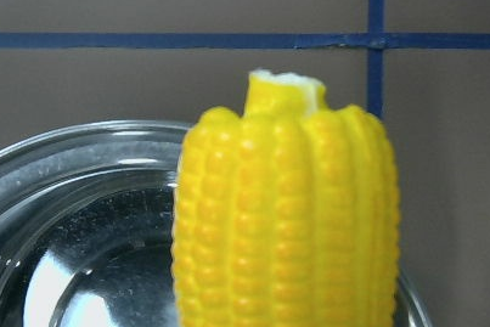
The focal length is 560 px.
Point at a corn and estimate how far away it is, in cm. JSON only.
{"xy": [286, 247], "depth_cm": 11.5}
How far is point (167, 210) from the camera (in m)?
0.30
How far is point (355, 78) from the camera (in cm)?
35.0
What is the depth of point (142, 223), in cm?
31.1
